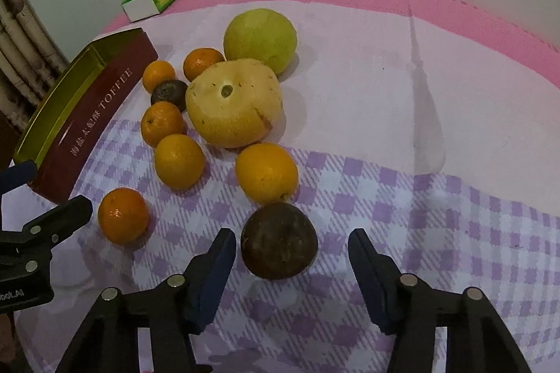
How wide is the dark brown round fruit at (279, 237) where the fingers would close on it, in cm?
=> 4.1 cm.
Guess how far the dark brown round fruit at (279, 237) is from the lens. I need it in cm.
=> 11.7 cm.
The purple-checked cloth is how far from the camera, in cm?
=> 13.2 cm.
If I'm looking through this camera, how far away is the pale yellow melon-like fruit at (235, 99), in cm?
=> 14.3 cm.
